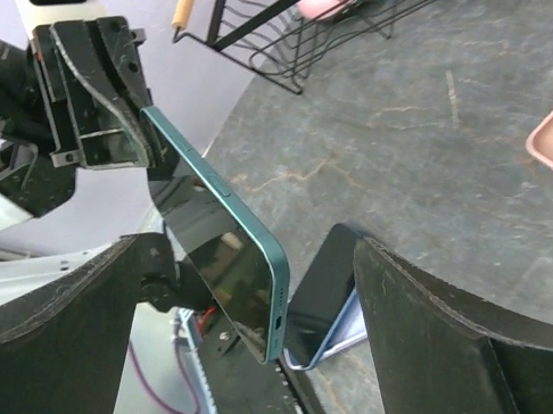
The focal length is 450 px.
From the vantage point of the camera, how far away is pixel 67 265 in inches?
20.35

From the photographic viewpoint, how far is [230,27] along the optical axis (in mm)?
603

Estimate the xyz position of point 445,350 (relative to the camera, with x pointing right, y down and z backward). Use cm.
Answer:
(3.1, 2.6, -8.3)

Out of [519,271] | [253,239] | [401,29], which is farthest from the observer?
[401,29]

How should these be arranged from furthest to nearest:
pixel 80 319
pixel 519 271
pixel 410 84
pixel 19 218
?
pixel 410 84, pixel 19 218, pixel 519 271, pixel 80 319

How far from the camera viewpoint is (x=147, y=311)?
0.779 metres

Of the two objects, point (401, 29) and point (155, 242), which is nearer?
point (401, 29)

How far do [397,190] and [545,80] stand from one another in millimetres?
161

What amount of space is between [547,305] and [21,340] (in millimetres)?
360

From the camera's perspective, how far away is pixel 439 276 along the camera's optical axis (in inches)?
15.90

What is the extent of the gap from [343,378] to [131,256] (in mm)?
365

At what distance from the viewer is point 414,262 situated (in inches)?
16.78

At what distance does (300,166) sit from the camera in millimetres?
592

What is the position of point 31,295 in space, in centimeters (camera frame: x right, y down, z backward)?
(-5.4, 1.9, -9.5)

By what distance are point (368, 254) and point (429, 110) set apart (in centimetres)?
37.2

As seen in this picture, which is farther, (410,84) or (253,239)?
(410,84)

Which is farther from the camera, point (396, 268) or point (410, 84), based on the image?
point (410, 84)

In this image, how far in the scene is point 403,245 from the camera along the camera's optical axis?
0.441 metres

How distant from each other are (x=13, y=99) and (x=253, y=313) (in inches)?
11.20

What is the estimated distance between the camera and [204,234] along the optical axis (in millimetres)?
217

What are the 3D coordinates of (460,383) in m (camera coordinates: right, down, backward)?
(0.031, 0.030, -0.078)

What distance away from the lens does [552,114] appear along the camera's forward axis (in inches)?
14.28

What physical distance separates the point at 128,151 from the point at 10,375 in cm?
22.3
